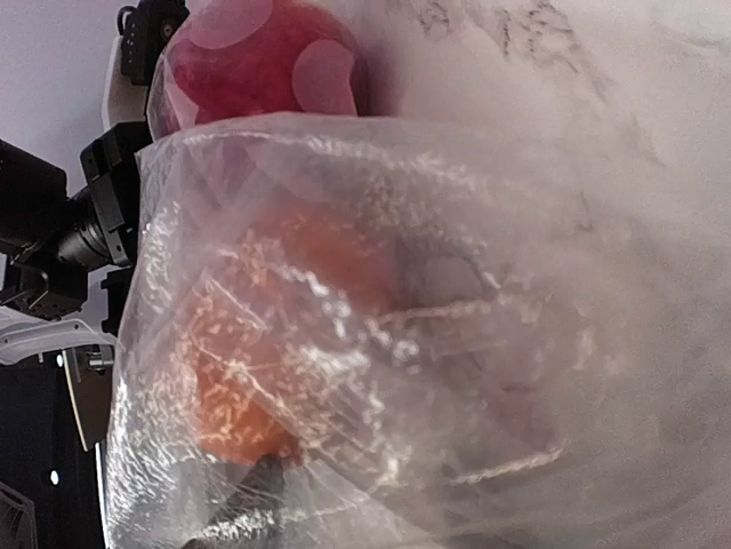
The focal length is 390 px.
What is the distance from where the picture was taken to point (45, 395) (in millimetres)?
3472

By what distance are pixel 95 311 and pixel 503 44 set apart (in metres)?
0.409

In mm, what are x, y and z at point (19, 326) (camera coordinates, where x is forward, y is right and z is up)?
(319, -367, -60)

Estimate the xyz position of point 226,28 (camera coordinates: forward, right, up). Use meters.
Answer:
(0.096, -0.038, 0.071)

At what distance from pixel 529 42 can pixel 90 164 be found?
0.185m

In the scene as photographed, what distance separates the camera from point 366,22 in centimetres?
12.7

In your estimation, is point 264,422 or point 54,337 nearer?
point 264,422

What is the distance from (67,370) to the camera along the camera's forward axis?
0.750 meters

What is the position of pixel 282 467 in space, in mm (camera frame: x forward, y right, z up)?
(87, -18, -47)

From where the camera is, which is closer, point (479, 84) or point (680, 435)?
point (680, 435)

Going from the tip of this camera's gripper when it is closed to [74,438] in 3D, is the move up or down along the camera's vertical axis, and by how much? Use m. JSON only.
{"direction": "down", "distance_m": 2.027}

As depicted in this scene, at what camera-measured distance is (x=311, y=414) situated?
0.290 feet

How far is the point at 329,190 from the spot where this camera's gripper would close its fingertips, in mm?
72

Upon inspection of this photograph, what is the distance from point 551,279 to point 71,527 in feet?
17.174

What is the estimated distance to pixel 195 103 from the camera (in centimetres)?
9.4

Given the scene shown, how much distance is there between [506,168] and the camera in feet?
0.252

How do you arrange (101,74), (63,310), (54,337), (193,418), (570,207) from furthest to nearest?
(101,74), (54,337), (63,310), (193,418), (570,207)

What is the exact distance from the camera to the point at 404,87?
4.33 inches

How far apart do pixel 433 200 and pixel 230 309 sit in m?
0.054

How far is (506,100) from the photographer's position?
0.074 m

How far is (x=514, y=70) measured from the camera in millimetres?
71

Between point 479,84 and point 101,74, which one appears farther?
point 101,74

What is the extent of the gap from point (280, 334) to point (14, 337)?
0.440 m

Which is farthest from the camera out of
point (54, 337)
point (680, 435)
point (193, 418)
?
point (54, 337)

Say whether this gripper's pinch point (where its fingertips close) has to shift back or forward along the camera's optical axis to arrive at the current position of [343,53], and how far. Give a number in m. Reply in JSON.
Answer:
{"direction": "forward", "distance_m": 0.019}

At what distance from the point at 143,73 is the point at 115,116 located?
29mm

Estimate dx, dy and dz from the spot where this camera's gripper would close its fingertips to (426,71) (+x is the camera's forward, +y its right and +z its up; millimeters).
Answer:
(5, 19, 107)
